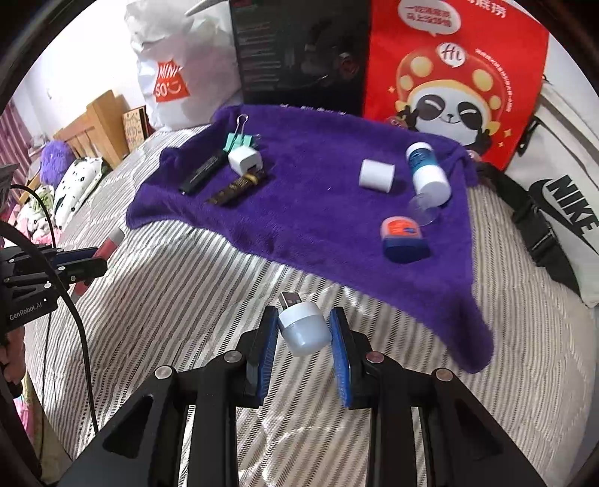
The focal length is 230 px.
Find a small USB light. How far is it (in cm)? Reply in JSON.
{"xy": [303, 327], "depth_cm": 10.4}
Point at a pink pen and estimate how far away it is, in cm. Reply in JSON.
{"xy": [109, 244], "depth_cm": 15.4}
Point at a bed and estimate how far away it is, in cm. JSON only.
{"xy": [187, 299], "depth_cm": 17.4}
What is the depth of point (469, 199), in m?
0.225
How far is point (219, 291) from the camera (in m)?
0.178
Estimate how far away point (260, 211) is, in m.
0.215
